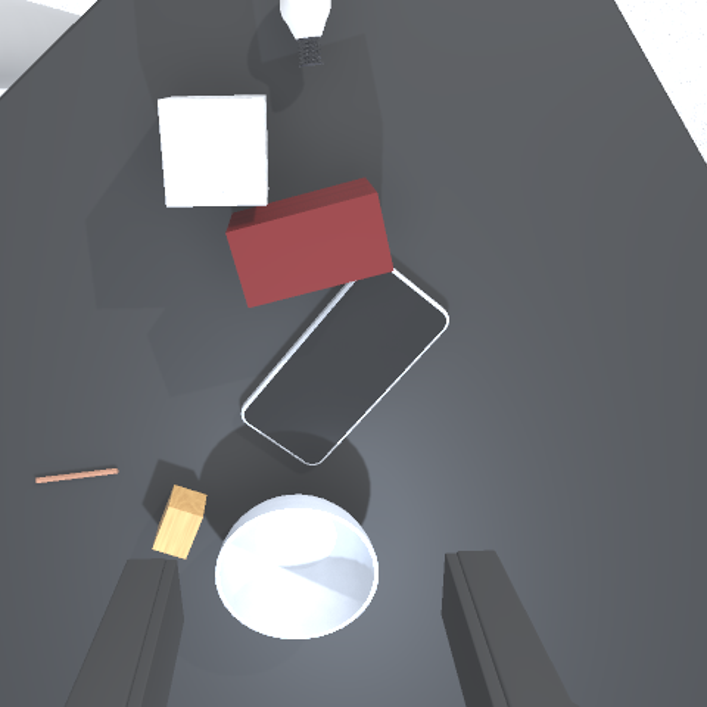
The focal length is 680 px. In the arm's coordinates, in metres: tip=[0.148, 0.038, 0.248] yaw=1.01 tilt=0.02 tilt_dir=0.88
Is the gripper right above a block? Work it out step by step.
Block: at (310, 242)
Spot straight below the gripper: (291, 261)
Gap right in the picture ~ 0.010 m
Gap up in the picture ~ 0.010 m
Picture right, in the arm's axes = (cos(yaw), sin(yaw)) = (cos(1.01), sin(1.01)) = (0.532, 0.847)
Picture up, in the arm's axes = (-sin(yaw), cos(yaw)) = (-0.847, 0.532)
Move = gap right * picture right + gap up * picture up = 0.010 * (0.532, 0.847) + 0.010 * (-0.847, 0.532) = (-0.003, 0.014) m
New position = tip + move = (0.148, 0.038) + (-0.003, 0.014) = (0.145, 0.052) m
Distance to move = sqrt((-0.003)**2 + 0.014**2) = 0.014 m
Lined up (within 0.02 m)? 0.014 < 0.02, so yes
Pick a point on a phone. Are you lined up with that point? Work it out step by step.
Phone: at (343, 364)
Spot straight below the gripper: (291, 261)
Gap right in the picture ~ 0.032 m
Gap up in the picture ~ -0.084 m
Picture right, in the arm's axes = (cos(yaw), sin(yaw)) = (cos(1.01), sin(1.01)) = (0.532, 0.847)
Picture up, in the arm's axes = (-sin(yaw), cos(yaw)) = (-0.847, 0.532)
Move = gap right * picture right + gap up * picture up = 0.032 * (0.532, 0.847) + (-0.084) * (-0.847, 0.532) = (0.088, -0.018) m
New position = tip + move = (0.148, 0.038) + (0.088, -0.018) = (0.236, 0.020) m
Distance to move = sqrt(0.088**2 + (-0.018)**2) = 0.090 m
Lined up (within 0.02 m)? 0.090 >= 0.02, so no
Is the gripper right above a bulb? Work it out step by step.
Bulb: at (307, 25)
Spot straight below the gripper: (291, 261)
Gap right in the picture ~ 0.014 m
Gap up in the picture ~ 0.117 m
Picture right, in the arm's axes = (cos(yaw), sin(yaw)) = (cos(1.01), sin(1.01)) = (0.532, 0.847)
Picture up, in the arm's axes = (-sin(yaw), cos(yaw)) = (-0.847, 0.532)
Move = gap right * picture right + gap up * picture up = 0.014 * (0.532, 0.847) + 0.117 * (-0.847, 0.532) = (-0.092, 0.074) m
New position = tip + move = (0.148, 0.038) + (-0.092, 0.074) = (0.056, 0.112) m
Distance to move = sqrt((-0.092)**2 + 0.074**2) = 0.118 m
Lined up (within 0.02 m)? 0.118 >= 0.02, so no
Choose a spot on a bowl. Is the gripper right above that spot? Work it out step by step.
Bowl: at (296, 567)
Spot straight below the gripper: (291, 261)
Gap right in the picture ~ -0.003 m
Gap up in the picture ~ -0.250 m
Picture right, in the arm's axes = (cos(yaw), sin(yaw)) = (cos(1.01), sin(1.01)) = (0.532, 0.847)
Picture up, in the arm's axes = (-sin(yaw), cos(yaw)) = (-0.847, 0.532)
Move = gap right * picture right + gap up * picture up = -0.003 * (0.532, 0.847) + (-0.250) * (-0.847, 0.532) = (0.210, -0.136) m
New position = tip + move = (0.148, 0.038) + (0.210, -0.136) = (0.358, -0.098) m
Distance to move = sqrt(0.210**2 + (-0.136)**2) = 0.250 m
Lined up (within 0.02 m)? 0.250 >= 0.02, so no
